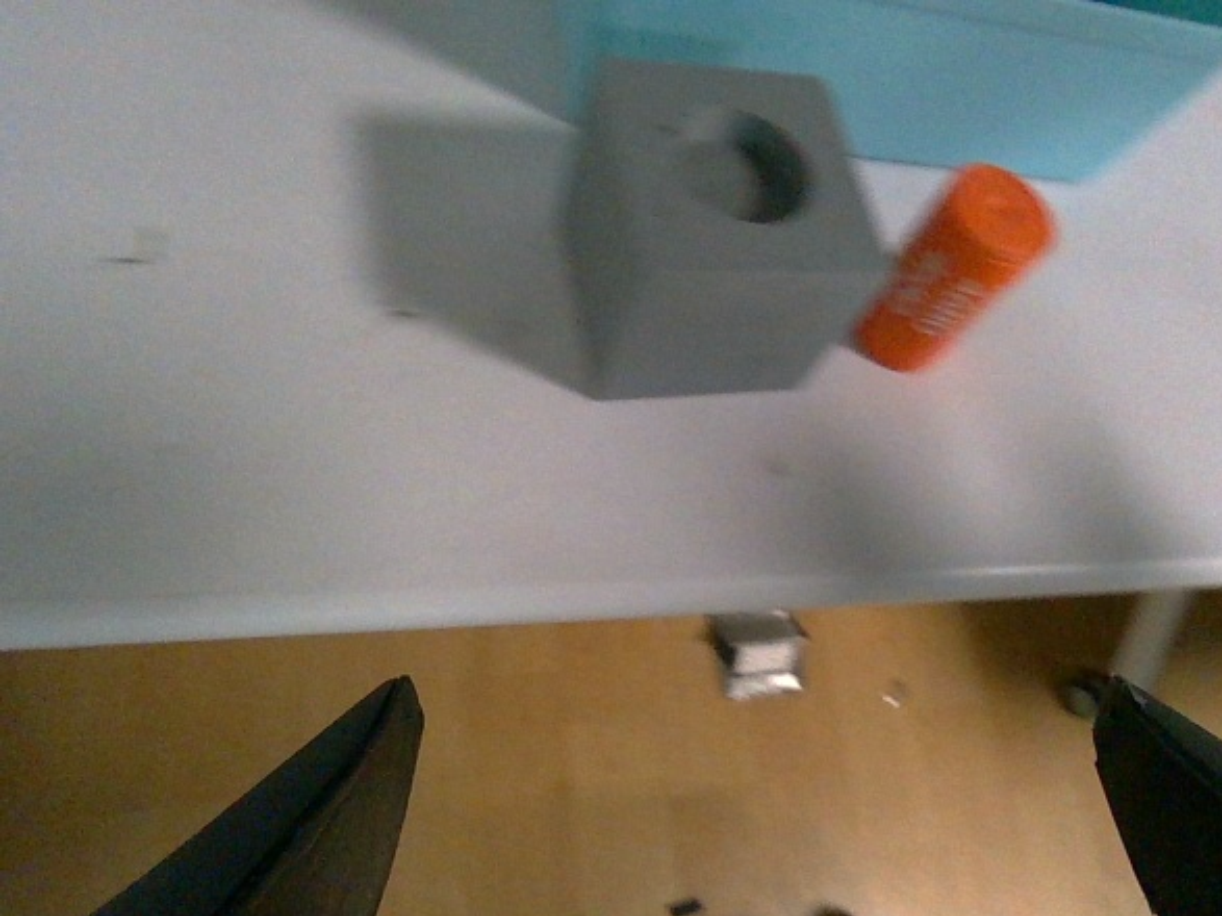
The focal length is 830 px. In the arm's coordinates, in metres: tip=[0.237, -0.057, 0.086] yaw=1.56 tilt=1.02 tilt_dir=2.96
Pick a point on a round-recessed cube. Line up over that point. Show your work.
Round-recessed cube: at (708, 252)
Going straight down, the gripper lands at: (521, 835)
Error right in the picture ≈ 0.028 m
Error up in the picture ≈ 0.161 m
Picture right, in the arm's axes = (cos(yaw), sin(yaw)) = (cos(1.56), sin(1.56)) = (0.011, 1.000)
Picture up, in the arm's axes = (-sin(yaw), cos(yaw)) = (-1.000, 0.011)
Move = error right * picture right + error up * picture up = 0.028 * (0.011, 1.000) + 0.161 * (-1.000, 0.011) = (-0.161, 0.030) m
Goal = tip + move = (0.237, -0.057) + (-0.161, 0.030) = (0.076, -0.027) m
Distance to move = sqrt((-0.161)^2 + 0.030^2) = 0.164 m
Lined up already (within 0.02 m)? 0.164 >= 0.02, so no
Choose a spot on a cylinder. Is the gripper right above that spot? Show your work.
Cylinder: at (952, 269)
Going straight down, the gripper lands at: (521, 835)
Error right in the picture ≈ 0.129 m
Error up in the picture ≈ 0.195 m
Picture right, in the arm's axes = (cos(yaw), sin(yaw)) = (cos(1.56), sin(1.56)) = (0.011, 1.000)
Picture up, in the arm's axes = (-sin(yaw), cos(yaw)) = (-1.000, 0.011)
Move = error right * picture right + error up * picture up = 0.129 * (0.011, 1.000) + 0.195 * (-1.000, 0.011) = (-0.194, 0.131) m
Goal = tip + move = (0.237, -0.057) + (-0.194, 0.131) = (0.043, 0.074) m
Distance to move = sqrt((-0.194)^2 + 0.131^2) = 0.234 m
Lined up (within 0.02 m)? 0.234 >= 0.02, so no
